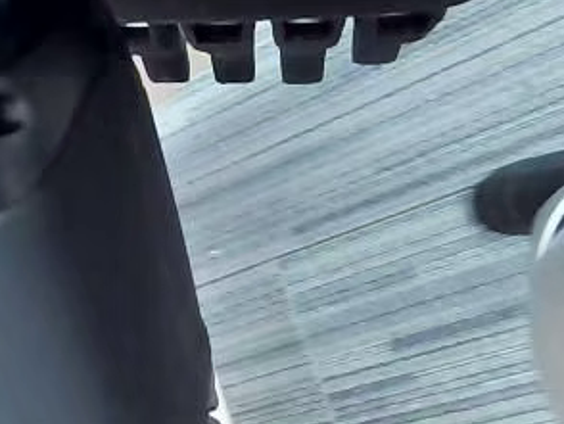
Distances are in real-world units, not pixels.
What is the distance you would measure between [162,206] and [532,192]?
0.513m

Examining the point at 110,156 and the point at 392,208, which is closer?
the point at 110,156

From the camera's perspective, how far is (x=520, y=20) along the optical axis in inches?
23.38

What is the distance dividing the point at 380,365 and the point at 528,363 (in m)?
0.141

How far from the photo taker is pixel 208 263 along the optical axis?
0.696 m

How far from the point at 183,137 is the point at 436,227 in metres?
0.313

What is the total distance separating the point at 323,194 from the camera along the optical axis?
65.4 cm

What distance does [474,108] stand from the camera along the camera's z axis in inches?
23.90

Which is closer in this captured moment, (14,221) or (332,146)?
(14,221)

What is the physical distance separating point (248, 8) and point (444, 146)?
1.856 ft

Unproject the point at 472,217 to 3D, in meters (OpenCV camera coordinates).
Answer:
(0.193, 0.004, 0.608)

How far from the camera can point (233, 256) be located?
68.6 centimetres

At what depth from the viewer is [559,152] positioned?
1.883 feet

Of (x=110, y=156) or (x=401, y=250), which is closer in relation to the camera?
(x=110, y=156)

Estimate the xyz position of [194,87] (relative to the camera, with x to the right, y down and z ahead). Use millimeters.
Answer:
(-108, -154, 702)

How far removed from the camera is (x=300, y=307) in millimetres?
662

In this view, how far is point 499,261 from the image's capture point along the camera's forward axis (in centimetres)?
60.1

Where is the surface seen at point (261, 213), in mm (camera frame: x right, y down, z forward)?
(-24, 1, 675)

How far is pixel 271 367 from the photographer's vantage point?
67.2 cm

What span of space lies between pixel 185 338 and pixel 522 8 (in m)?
0.618

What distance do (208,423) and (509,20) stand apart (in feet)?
2.002
